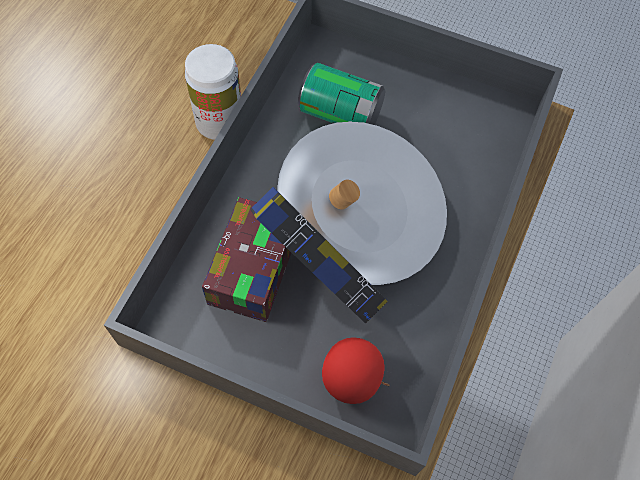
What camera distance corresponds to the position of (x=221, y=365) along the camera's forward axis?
2.894 feet

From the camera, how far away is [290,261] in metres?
0.948

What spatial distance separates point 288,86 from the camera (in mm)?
1079

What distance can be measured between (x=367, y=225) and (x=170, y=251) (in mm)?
261

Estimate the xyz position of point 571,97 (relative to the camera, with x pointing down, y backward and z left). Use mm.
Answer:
(-424, -2103, -749)

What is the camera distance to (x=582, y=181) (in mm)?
1973

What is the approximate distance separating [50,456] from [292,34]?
2.198ft

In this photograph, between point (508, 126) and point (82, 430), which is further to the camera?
point (508, 126)

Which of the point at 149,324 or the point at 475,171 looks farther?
the point at 475,171

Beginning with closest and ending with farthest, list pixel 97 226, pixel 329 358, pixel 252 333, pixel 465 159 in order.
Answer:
pixel 329 358 → pixel 252 333 → pixel 97 226 → pixel 465 159

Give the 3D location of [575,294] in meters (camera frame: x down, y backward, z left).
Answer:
(0.140, -1.820, -0.658)

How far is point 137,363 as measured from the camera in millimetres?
883

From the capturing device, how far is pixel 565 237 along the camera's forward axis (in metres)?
1.893

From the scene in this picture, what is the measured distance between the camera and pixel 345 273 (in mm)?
830

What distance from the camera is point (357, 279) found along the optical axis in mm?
836

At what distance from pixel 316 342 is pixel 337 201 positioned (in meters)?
0.184

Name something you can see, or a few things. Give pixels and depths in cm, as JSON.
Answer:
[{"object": "box", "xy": [317, 254], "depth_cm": 81.4}, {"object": "cylinder", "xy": [344, 194], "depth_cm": 91.2}]

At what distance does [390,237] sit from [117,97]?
468 mm
